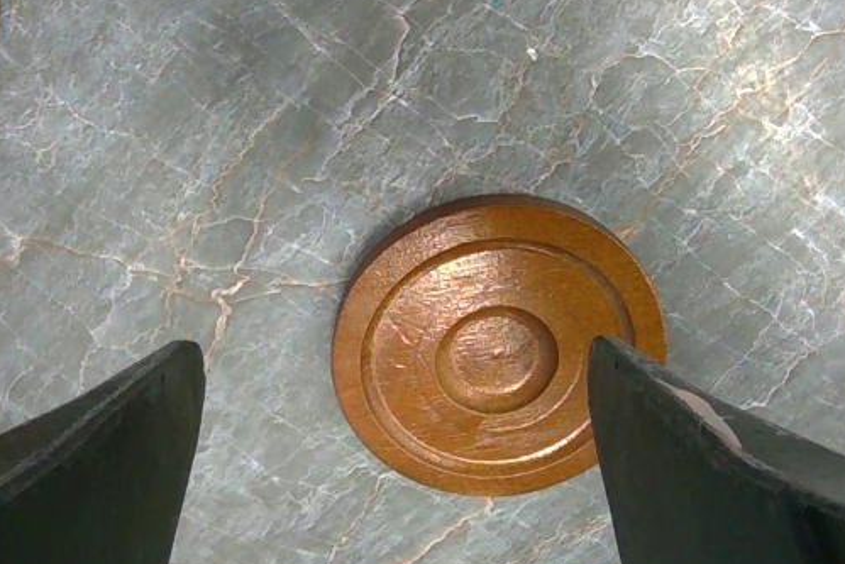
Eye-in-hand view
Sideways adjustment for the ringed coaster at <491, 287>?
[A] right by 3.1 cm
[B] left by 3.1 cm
[A]
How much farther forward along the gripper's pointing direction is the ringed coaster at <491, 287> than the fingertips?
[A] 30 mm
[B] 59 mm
[B]
